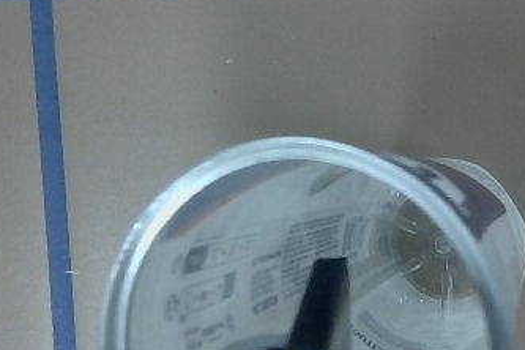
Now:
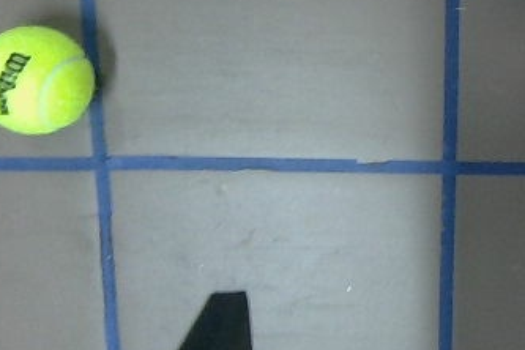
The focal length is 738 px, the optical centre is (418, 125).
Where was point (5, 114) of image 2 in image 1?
out of view
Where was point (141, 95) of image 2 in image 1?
out of view
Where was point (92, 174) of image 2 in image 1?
out of view
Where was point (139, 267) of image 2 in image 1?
out of view
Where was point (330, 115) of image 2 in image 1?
out of view
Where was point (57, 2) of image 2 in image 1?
out of view
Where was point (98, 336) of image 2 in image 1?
out of view
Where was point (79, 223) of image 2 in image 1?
out of view
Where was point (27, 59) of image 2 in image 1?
out of view
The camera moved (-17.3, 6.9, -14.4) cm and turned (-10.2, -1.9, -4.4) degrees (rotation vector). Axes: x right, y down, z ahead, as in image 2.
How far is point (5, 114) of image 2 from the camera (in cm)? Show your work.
Match in image 1: out of view, so can't triangulate
Depth by eye ≈ 43.4 cm
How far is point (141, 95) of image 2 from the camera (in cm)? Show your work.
Match in image 1: out of view, so can't triangulate
Depth by eye ≈ 49.3 cm
